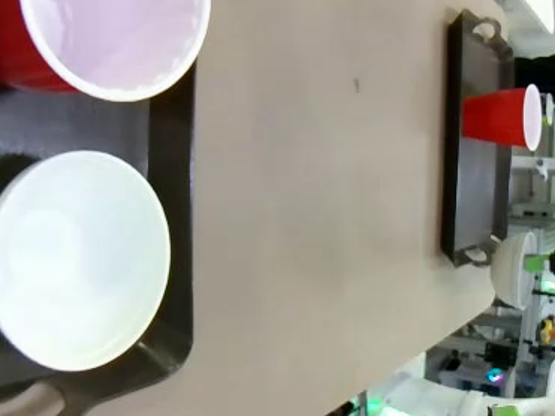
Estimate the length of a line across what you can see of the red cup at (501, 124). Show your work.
Actual size ≈ 8.1 cm
Edges: (501, 92), (501, 144)
Size in the image = 144 - 92 = 52 px
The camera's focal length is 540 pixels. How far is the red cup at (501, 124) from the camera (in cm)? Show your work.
Depth = focal length × actual size / size in the image = 540 × 8.1 / 52 = 84.1 cm
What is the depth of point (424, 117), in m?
0.71
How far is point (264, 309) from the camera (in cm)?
46.5
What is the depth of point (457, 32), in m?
0.74
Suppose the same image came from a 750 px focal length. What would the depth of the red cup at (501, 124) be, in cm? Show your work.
Depth = focal length × actual size / size in the image = 750 × 8.1 / 52 = 116.8 cm
